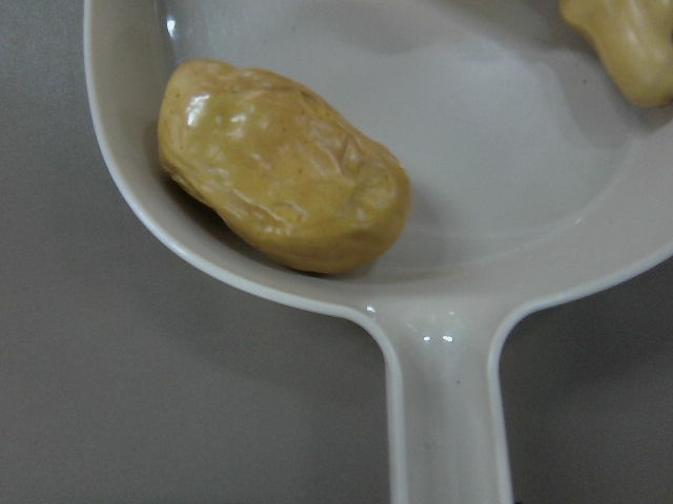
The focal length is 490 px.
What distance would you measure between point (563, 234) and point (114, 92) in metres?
0.174

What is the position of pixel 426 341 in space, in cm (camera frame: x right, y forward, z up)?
(2.7, 14.9, -2.7)

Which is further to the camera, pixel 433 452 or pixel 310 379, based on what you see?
pixel 310 379

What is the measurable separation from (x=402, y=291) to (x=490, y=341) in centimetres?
3.6

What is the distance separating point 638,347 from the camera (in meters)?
0.192

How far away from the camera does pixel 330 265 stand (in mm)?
166

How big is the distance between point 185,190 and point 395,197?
0.072 meters

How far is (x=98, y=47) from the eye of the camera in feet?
0.554

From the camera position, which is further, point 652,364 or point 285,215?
point 652,364

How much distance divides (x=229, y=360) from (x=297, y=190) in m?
0.087

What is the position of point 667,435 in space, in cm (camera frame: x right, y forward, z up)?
(13.0, 19.1, -7.1)

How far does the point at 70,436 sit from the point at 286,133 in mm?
157

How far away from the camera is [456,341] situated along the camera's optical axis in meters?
0.148

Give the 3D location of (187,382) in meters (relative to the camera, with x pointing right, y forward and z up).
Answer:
(-0.061, 0.201, -0.053)

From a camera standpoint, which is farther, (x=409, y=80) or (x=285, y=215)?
(x=409, y=80)

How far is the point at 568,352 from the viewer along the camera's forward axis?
0.194 meters

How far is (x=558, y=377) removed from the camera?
0.194 m

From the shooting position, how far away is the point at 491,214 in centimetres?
19.6

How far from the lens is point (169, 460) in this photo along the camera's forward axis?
201 mm

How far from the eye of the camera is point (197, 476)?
0.201 m

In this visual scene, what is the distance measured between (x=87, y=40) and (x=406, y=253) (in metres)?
0.138
